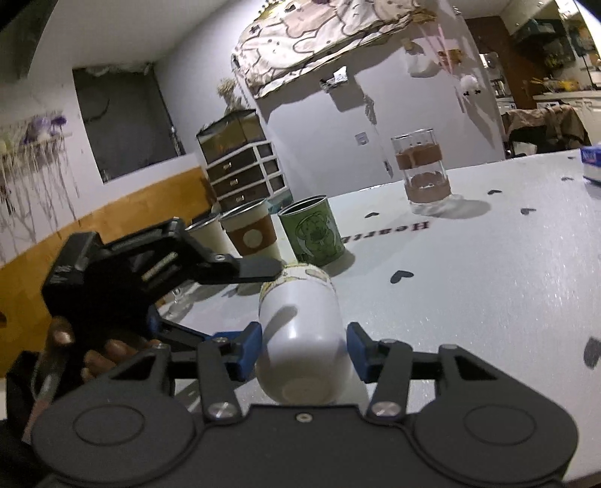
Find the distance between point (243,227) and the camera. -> 0.401 m.
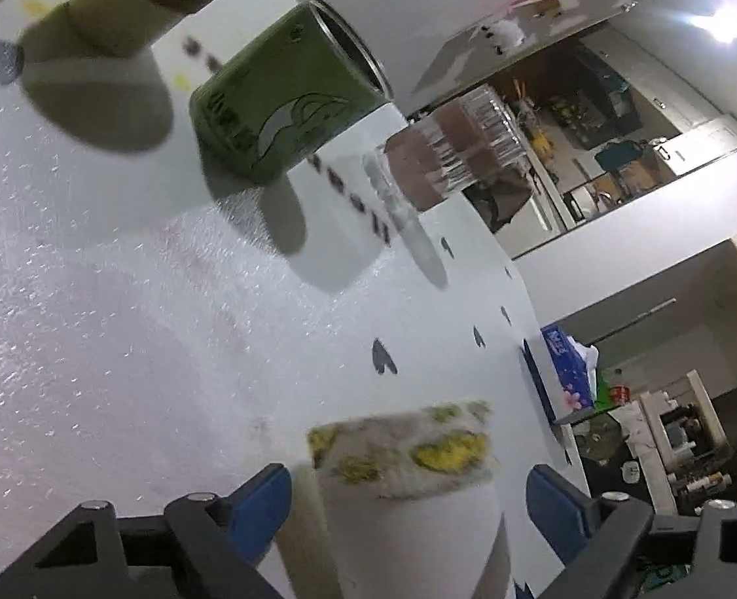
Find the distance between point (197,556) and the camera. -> 0.073 m.
